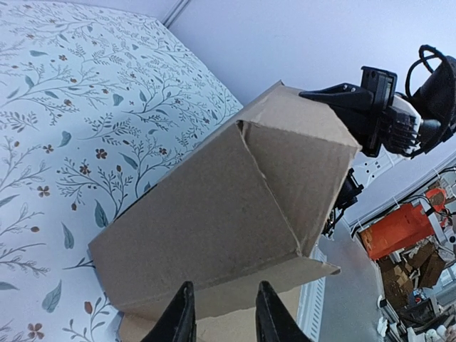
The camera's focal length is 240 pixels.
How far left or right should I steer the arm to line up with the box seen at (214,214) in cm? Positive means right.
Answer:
-0.6
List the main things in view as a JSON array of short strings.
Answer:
["open brown box", "white surface with leaf and flower pattern", "black robot gripper", "black gripper fingers at the bottom edge", "white wall", "grey floor", "orange-red object", "black cables"]
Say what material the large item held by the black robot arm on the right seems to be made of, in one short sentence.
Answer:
It seems to be made of cardboard.
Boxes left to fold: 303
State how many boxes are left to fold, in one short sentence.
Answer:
There are 303 boxes left to fold.
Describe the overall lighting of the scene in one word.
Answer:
Bright
